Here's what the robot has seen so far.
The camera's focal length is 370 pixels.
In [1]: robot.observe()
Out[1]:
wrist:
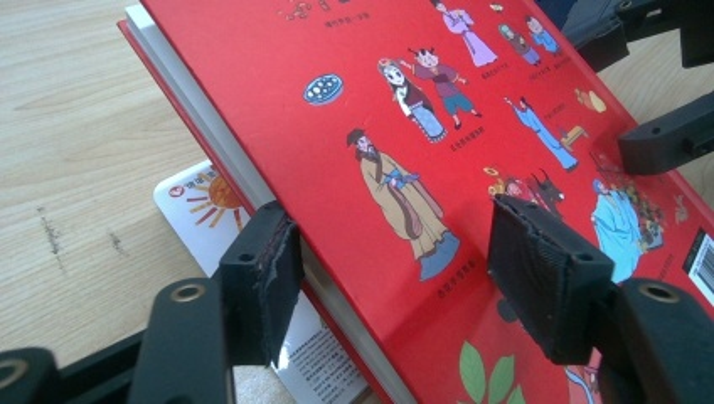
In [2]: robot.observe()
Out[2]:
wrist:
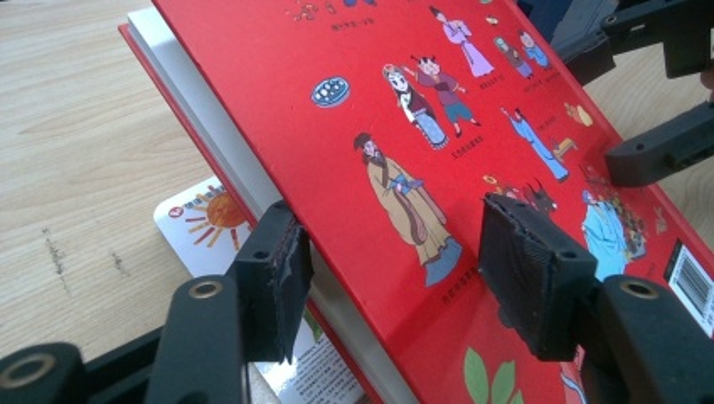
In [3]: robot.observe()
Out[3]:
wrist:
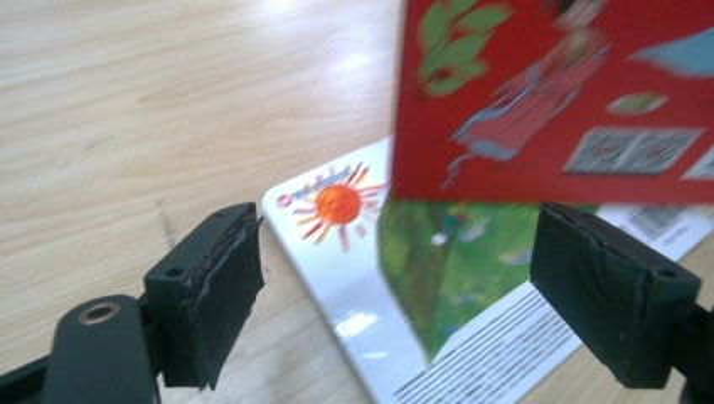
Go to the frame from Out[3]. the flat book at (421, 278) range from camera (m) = 0.152
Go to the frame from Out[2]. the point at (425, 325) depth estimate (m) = 0.082
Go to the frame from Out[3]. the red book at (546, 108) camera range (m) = 0.139
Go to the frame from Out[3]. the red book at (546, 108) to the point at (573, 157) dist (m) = 0.031
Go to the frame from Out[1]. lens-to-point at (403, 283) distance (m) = 0.084
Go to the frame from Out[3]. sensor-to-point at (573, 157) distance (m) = 0.155
